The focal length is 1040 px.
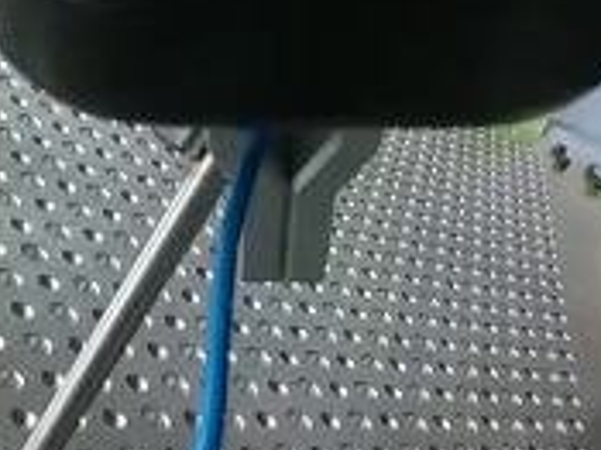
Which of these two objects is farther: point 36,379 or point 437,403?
point 437,403

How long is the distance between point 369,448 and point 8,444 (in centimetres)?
13.0

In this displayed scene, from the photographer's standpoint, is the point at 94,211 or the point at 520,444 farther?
the point at 520,444

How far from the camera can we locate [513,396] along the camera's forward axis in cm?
43.3

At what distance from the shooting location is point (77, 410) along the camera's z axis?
0.222 meters

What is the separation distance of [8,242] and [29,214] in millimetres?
21

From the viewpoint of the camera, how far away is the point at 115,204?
0.383 metres

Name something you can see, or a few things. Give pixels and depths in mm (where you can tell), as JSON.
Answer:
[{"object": "slanting metal post", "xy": [111, 338], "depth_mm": 214}, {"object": "blue cable", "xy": [214, 376]}]

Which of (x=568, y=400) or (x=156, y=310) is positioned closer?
(x=156, y=310)

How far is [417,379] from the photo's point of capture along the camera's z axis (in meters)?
0.399

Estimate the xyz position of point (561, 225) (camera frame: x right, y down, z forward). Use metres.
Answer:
(0.162, 0.000, 0.669)

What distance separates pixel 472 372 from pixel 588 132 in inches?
20.49

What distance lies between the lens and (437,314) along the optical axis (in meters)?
0.457

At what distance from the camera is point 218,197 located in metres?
0.203

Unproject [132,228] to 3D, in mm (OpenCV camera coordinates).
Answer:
(-61, 1, 376)

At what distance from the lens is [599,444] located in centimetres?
43.7

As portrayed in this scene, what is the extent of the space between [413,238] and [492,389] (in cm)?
10.9

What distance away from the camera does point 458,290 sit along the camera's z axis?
1.621ft
